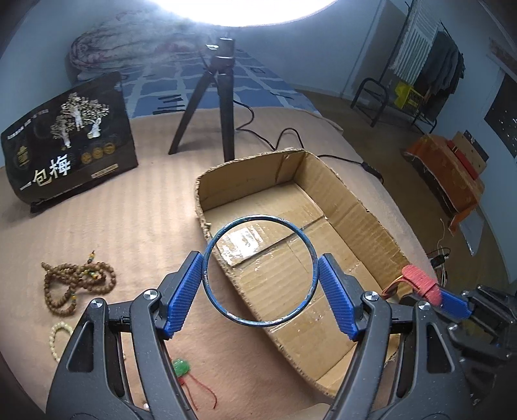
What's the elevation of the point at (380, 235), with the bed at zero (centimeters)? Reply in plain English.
It's 5.3cm up.

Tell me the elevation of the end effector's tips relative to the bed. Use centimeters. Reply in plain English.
The drop is 9.0cm.

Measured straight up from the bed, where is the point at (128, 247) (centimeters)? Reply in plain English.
Its height is 0.0cm.

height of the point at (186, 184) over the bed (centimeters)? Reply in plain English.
It's 0.0cm up.

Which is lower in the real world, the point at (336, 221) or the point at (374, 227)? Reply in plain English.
It's the point at (336, 221).

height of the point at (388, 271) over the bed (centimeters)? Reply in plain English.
Its height is 3.2cm.

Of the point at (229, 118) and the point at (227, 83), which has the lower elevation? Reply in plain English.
The point at (229, 118) is lower.

